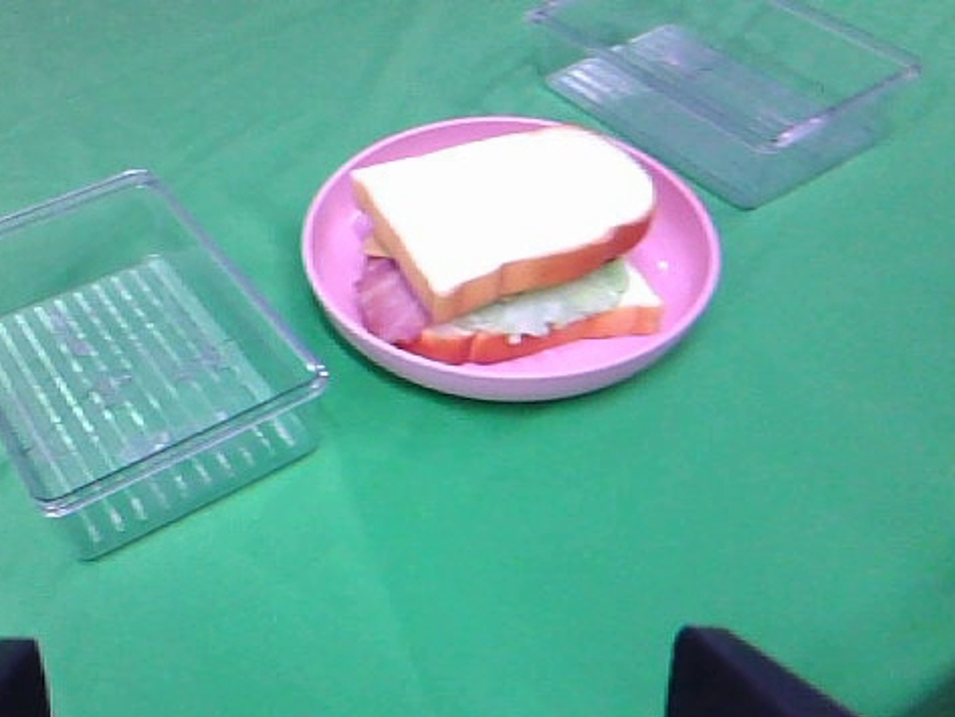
Of the two sideways gaps around the plate located at (677, 257), is the gap to the left border the larger one? -> yes
Suppose a fan blew on the plate located at (677, 257) from the side that faces the centre of the picture. Which way would it get pushed, left or right? -> right
